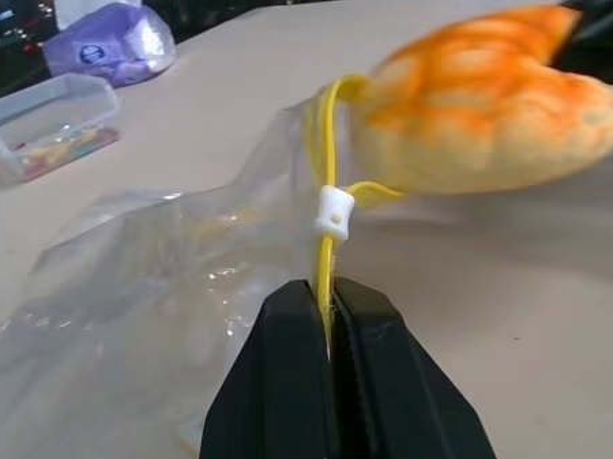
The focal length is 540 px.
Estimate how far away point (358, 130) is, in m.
0.15
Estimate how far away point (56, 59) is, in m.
0.58
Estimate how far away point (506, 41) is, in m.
0.15
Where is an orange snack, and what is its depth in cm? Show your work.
Pixel: (465, 113)
Edges: (352, 137), (596, 79)
Size in the image = sqrt((596 - 352)^2 + (137 - 79)^2) = 251 px
Real size ≈ 6.4 cm
Depth = focal length * real size / size in the image = 540 * 6.4 / 251 = 13.8 cm
